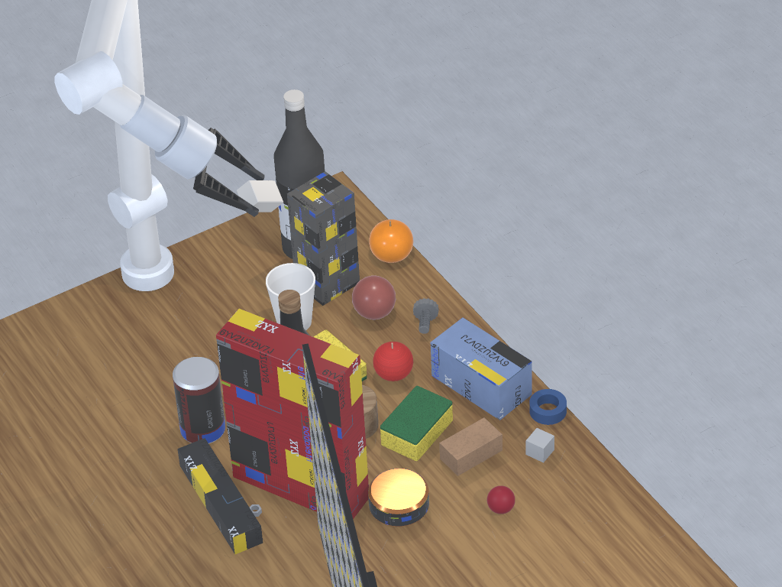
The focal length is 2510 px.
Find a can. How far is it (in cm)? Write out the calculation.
Location: (198, 400)
Endpoints: (193, 357), (203, 438)
Span in pixels = √((203 − 193)² + (438 − 357)²) = 82 px
Real span ≈ 12.2 cm
Depth = focal length × real span / span in pixels = 2510 × 12.2 / 82 = 373.4 cm
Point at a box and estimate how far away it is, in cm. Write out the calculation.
Location: (220, 496)
Endpoints: (205, 505), (235, 486)
Span in pixels = √((235 − 205)² + (505 − 486)²) = 36 px
Real span ≈ 5.0 cm
Depth = focal length × real span / span in pixels = 2510 × 5.0 / 36 = 348.6 cm
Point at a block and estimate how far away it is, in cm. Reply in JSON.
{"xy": [540, 445], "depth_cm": 357.8}
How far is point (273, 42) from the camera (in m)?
5.68
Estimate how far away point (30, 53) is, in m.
5.68
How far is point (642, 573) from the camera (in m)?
3.44
